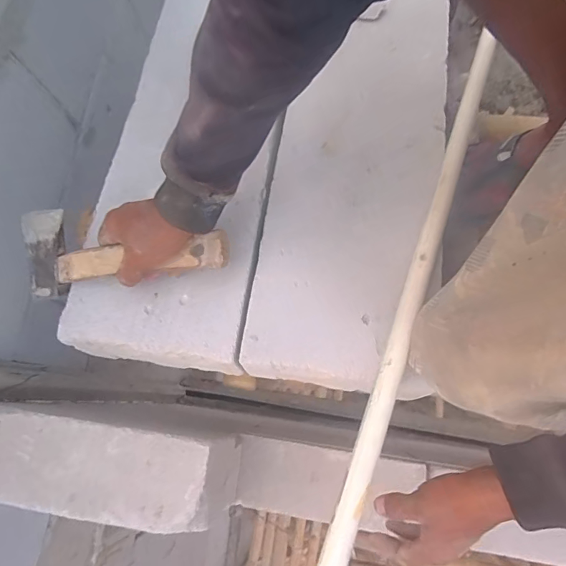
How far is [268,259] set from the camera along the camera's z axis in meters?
0.490

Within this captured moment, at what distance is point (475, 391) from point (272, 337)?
19.3 centimetres

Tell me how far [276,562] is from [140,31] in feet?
6.899

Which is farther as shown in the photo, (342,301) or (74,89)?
(74,89)

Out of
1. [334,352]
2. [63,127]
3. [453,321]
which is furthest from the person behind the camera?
[63,127]

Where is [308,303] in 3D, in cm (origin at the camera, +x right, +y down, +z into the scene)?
(2.7, 2.1, 46.9)

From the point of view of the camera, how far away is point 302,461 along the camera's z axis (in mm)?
662

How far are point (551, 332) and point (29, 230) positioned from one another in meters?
0.504

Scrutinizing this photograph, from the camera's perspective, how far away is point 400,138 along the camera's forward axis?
0.530 metres

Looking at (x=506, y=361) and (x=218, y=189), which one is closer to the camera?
(x=506, y=361)

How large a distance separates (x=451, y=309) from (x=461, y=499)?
0.558ft

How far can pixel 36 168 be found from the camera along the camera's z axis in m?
0.667

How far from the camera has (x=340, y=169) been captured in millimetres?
528

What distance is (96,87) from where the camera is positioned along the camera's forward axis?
76.8 centimetres

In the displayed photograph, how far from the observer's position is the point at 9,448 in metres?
0.507

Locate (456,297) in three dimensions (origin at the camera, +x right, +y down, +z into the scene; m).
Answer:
(0.145, 0.012, 0.375)

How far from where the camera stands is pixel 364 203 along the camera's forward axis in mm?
507

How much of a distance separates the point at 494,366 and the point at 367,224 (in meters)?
0.209

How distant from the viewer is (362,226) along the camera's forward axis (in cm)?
49.7

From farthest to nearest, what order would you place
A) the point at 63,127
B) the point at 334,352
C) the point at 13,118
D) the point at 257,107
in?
the point at 63,127 > the point at 13,118 > the point at 334,352 > the point at 257,107

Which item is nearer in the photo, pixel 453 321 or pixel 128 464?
pixel 453 321

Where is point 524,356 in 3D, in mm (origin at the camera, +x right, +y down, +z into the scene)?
(180, 54, 338)

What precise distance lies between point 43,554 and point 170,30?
0.895m
